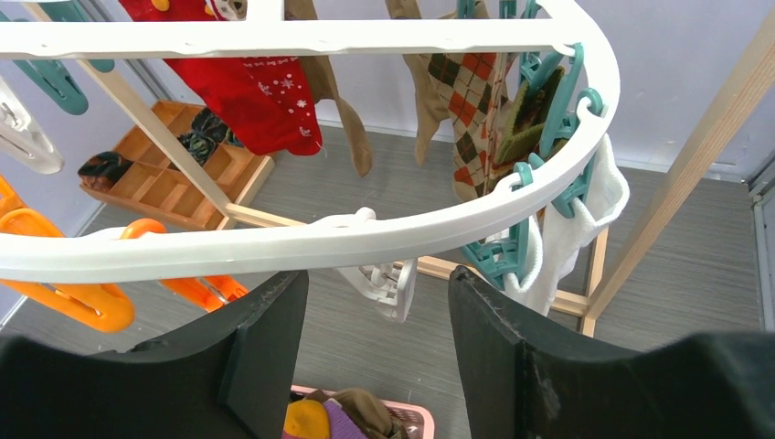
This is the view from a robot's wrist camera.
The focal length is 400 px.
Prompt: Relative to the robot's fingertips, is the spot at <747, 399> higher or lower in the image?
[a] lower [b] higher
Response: [a] lower

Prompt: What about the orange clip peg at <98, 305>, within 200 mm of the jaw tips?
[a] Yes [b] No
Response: [a] Yes

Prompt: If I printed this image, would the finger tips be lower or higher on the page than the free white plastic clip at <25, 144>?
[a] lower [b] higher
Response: [a] lower

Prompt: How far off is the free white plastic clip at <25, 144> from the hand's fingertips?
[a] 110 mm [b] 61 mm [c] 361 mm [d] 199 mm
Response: [d] 199 mm

